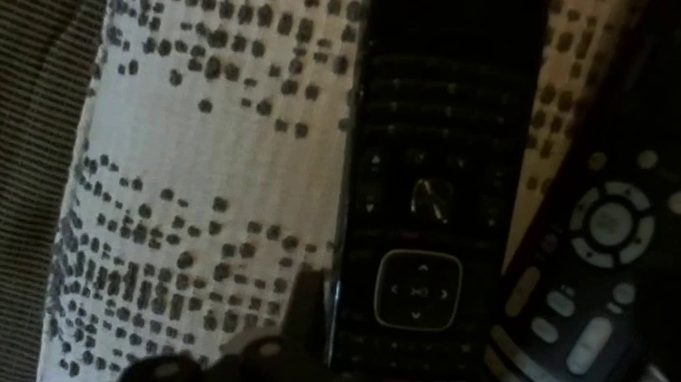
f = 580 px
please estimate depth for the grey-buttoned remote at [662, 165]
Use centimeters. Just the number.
16.3
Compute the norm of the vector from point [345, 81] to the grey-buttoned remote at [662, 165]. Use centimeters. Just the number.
9.8
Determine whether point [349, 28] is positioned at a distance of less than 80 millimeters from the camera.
no
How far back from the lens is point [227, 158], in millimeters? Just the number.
196
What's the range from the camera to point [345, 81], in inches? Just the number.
7.3
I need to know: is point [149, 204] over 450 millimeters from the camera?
no
